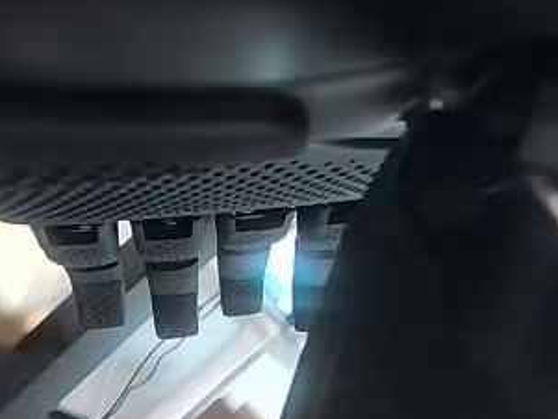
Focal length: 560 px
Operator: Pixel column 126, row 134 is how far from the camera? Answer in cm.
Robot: 6.1 cm
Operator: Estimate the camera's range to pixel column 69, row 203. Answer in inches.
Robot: 3.4 in
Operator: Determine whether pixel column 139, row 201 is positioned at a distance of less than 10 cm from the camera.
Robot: Yes
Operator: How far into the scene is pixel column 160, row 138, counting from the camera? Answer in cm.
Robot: 6.2 cm
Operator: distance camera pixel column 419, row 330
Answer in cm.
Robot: 5.5 cm
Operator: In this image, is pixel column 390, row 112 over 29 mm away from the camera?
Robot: Yes
